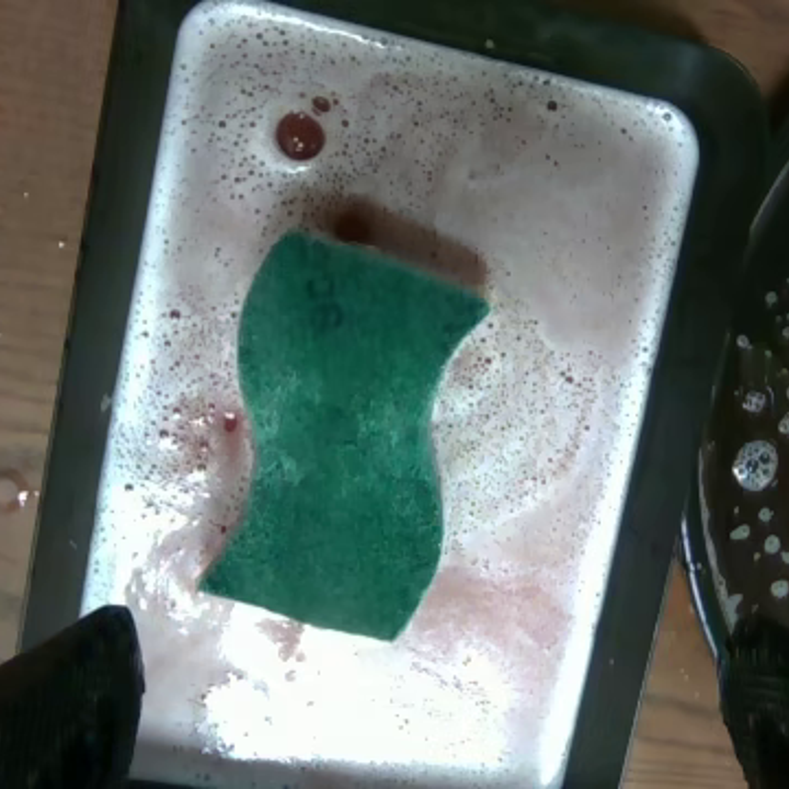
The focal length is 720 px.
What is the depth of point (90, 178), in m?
0.225
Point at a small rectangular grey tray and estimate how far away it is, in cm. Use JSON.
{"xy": [77, 395], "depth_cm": 22.6}
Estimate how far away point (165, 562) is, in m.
0.235
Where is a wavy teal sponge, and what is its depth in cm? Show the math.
Position in the image: (349, 441)
Endpoints: (304, 620), (376, 252)
Apparent span = √((376 - 304)² + (620 - 252)²) = 375 px
Physical span ≈ 11.4 cm
Depth = focal length × physical span / apparent span = 720 × 11.4 / 375 = 21.9 cm
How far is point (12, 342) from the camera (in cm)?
22.8
